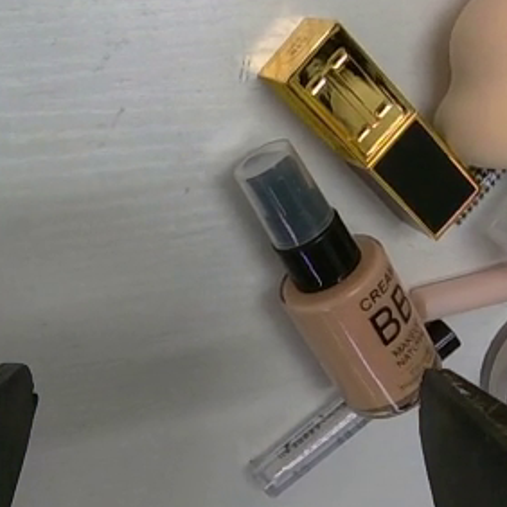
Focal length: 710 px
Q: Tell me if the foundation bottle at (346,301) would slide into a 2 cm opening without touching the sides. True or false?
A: False.
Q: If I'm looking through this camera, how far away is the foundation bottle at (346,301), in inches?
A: 8.3 in.
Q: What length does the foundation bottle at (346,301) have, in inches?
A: 3.7 in.
